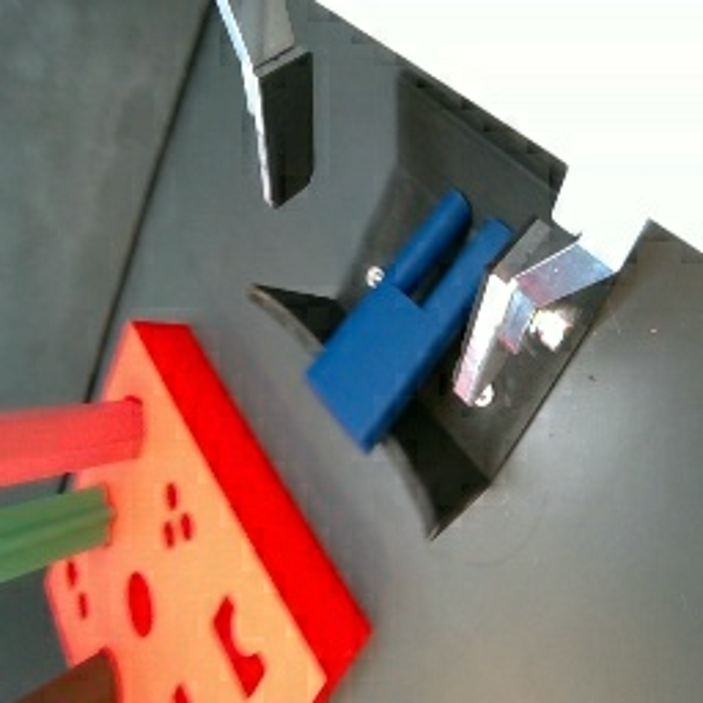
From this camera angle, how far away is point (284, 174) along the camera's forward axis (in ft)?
0.47

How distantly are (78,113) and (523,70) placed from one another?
15.19 inches

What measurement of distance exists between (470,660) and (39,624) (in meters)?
0.47

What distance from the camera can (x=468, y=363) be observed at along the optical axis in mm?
124

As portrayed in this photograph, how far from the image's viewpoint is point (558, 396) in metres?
0.20

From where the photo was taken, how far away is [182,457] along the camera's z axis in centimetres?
27.8

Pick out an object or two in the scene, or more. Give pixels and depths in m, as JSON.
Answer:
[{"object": "dark fixture", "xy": [465, 468], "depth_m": 0.204}, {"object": "red board", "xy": [226, 545], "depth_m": 0.255}]

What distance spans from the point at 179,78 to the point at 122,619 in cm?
32.0

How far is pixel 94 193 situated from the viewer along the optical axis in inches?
14.56

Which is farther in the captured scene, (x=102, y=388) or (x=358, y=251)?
(x=102, y=388)

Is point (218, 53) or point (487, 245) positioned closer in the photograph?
point (487, 245)

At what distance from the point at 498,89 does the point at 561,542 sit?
17.7 centimetres

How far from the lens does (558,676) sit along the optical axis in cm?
20.0

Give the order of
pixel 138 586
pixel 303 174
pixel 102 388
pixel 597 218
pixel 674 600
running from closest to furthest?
pixel 597 218, pixel 303 174, pixel 674 600, pixel 138 586, pixel 102 388

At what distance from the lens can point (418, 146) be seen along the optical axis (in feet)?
0.72

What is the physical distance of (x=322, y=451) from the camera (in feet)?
0.91

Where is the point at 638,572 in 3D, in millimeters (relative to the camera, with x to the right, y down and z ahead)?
(127, 71, 183)

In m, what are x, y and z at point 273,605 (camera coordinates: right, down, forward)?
(-0.038, 0.103, 0.234)
